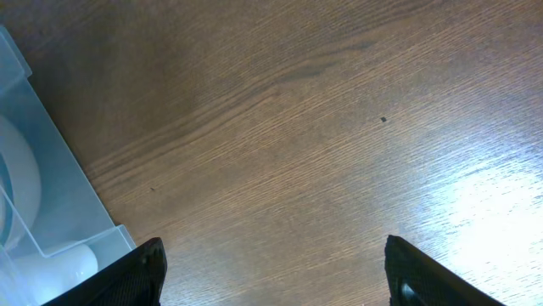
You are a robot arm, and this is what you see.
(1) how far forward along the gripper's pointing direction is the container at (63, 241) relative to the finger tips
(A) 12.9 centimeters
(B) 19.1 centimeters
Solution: B
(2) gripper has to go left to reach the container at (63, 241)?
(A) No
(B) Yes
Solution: B
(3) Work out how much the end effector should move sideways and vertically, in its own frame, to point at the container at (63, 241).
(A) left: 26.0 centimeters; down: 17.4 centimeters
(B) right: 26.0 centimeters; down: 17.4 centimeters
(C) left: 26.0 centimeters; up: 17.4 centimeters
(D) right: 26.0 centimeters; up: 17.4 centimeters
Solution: A
